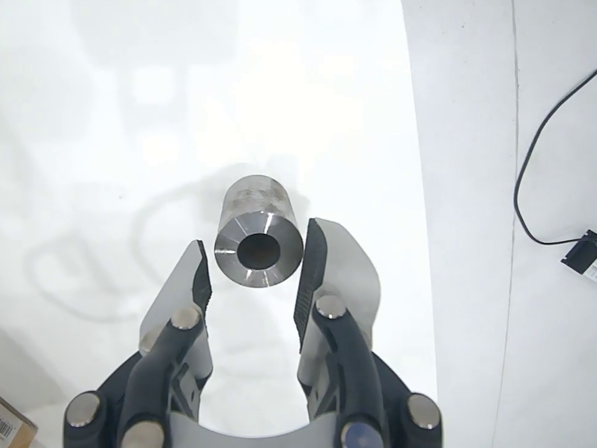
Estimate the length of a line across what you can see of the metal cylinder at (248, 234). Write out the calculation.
Physical size ~ 3.2 cm
Edges: (215, 245), (295, 219)
Size in the image = sqrt((295 - 215)**2 + (245 - 219)**2) = 84 px
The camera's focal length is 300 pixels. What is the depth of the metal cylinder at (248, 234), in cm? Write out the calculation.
Distance from the camera = focal length * physical size / size in the image = 300 * 3.2 / 84 = 11.4 cm
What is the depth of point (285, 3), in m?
0.12
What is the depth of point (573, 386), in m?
1.18
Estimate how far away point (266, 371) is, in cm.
24.7
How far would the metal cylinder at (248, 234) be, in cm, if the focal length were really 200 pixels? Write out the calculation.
Distance from the camera = focal length * physical size / size in the image = 200 * 3.2 / 84 = 7.6 cm
